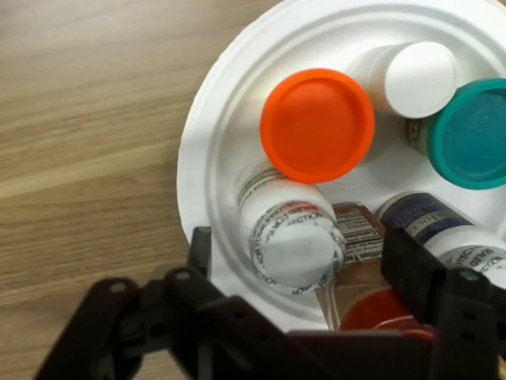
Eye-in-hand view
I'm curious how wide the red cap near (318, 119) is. That'd be about 1.9 inches.
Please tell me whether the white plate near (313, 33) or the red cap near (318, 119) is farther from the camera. The white plate.
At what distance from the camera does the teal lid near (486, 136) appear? Maybe 7.1 inches.
